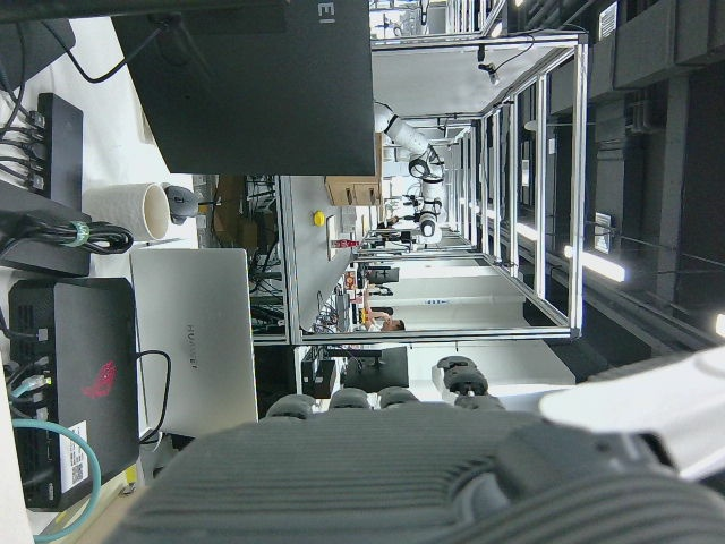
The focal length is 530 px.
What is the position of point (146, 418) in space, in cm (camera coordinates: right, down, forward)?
(-35.6, 23.4, 85.9)

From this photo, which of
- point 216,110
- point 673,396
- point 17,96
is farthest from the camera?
point 216,110

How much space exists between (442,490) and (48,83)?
75.0cm

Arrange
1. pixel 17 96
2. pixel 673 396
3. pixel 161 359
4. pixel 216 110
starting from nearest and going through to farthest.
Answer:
pixel 673 396 < pixel 17 96 < pixel 216 110 < pixel 161 359

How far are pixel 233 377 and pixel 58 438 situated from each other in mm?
289

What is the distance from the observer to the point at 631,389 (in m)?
0.12

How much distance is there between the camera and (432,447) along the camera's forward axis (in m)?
0.09

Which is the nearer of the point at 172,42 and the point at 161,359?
the point at 172,42

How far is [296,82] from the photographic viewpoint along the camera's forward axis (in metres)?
0.69

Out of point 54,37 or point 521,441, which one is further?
point 54,37

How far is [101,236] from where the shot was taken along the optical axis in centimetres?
65.0

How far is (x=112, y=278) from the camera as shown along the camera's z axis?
757 mm

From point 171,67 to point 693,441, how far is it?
2.378 ft

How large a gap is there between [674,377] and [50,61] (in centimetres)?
74.7

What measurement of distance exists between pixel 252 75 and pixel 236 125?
90 millimetres

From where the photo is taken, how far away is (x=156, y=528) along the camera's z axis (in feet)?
0.26

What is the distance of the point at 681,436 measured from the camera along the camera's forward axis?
4.91 inches

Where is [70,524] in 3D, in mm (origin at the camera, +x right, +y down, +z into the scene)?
(-355, 300, 632)

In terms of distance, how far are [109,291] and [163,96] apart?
27.9 cm

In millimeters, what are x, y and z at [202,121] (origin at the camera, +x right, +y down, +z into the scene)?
(-232, -221, 753)

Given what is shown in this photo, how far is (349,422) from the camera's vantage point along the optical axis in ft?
0.33

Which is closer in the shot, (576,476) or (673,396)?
(576,476)

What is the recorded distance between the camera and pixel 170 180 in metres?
0.92
